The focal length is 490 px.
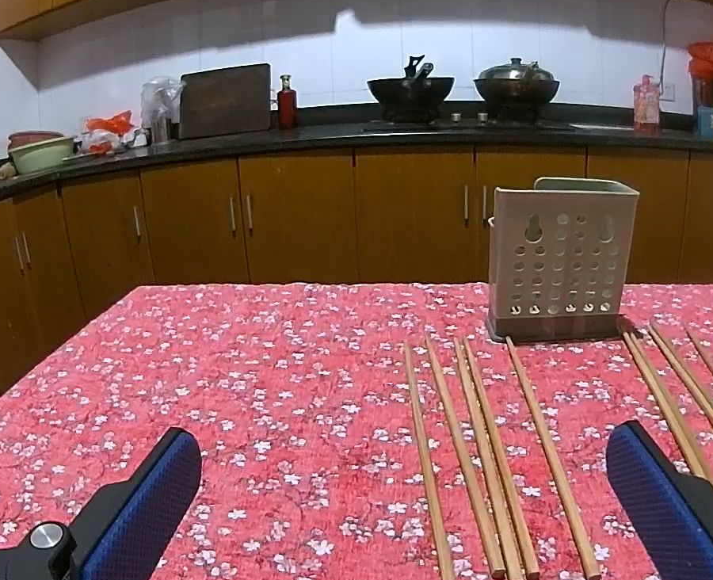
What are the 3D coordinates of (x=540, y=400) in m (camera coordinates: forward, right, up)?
(0.348, 0.139, -0.085)

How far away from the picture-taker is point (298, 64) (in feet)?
6.39

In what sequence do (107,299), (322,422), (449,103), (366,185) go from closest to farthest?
(322,422) < (366,185) < (107,299) < (449,103)

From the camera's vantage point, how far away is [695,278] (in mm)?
1550

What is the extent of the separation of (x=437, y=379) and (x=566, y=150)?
52.39 inches

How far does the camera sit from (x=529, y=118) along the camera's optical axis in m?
1.66

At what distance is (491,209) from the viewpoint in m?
1.54

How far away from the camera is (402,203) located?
1.55 meters

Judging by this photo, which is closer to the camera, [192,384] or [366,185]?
[192,384]

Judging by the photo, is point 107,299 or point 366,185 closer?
point 366,185

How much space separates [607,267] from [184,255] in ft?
4.98

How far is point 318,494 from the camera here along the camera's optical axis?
276 mm

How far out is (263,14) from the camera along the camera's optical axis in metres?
1.88

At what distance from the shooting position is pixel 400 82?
1.56 m

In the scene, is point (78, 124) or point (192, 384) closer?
point (192, 384)

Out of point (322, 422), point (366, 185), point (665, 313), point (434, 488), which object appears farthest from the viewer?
point (366, 185)

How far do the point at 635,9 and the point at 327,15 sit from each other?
1411 mm

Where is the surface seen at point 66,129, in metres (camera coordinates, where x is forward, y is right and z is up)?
(2.107, -1.511, 0.811)

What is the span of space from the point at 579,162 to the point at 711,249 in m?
0.68

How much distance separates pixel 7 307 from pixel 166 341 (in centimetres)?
130.2

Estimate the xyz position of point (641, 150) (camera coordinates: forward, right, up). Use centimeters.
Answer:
(141.5, 96.0, 47.9)

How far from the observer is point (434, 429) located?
33.1 cm

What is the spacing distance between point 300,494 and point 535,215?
290 millimetres
